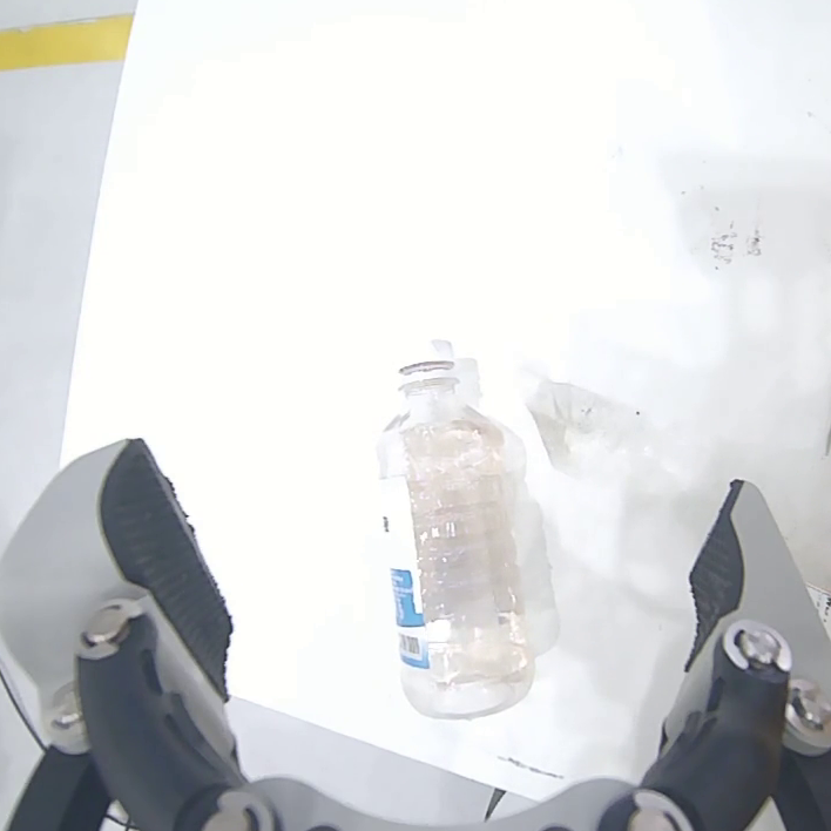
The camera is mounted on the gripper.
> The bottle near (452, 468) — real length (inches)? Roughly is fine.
8 in
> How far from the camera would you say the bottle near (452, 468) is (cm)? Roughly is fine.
28 cm
